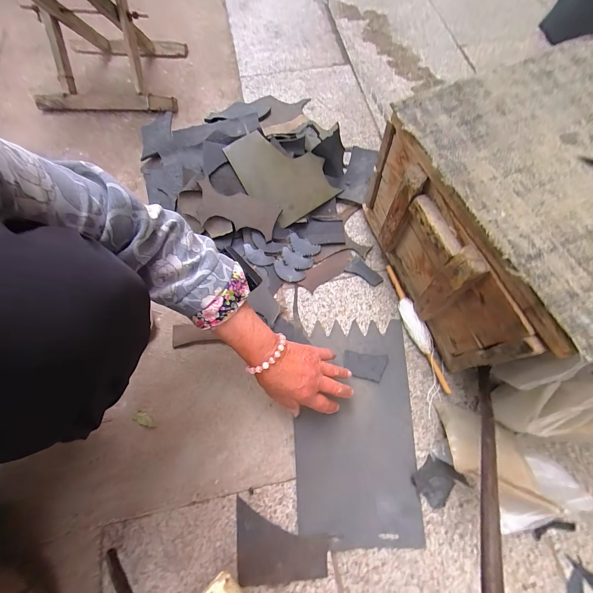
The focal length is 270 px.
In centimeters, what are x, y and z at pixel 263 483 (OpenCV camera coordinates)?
(-4.9, 27.3, 39.8)

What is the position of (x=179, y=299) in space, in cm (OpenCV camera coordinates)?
(-13.2, 0.4, 30.8)

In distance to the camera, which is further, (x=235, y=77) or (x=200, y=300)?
(x=235, y=77)

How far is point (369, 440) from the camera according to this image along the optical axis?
16.76 inches

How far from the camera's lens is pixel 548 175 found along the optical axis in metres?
0.31

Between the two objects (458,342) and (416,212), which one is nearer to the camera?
(416,212)

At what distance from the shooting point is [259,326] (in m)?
0.35

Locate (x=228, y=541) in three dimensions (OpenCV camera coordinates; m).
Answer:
(-0.094, 0.337, 0.374)

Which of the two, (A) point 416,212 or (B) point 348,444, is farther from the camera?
(B) point 348,444

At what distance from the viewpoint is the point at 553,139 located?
1.084ft

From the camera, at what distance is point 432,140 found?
328 millimetres

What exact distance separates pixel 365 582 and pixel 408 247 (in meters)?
0.49

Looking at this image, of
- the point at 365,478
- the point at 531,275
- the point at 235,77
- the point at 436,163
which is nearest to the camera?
the point at 531,275

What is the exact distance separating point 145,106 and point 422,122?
68.3 centimetres

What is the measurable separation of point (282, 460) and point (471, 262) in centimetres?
37.1

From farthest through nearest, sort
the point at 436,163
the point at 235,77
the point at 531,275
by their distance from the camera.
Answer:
the point at 235,77 → the point at 436,163 → the point at 531,275

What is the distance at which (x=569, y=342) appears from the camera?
0.815ft

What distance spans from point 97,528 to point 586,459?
2.367ft

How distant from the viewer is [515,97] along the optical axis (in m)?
0.35

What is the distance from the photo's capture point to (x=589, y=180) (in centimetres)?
30.3

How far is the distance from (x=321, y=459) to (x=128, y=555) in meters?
0.28

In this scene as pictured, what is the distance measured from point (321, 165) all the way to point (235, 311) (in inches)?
15.44

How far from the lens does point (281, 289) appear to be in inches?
20.30
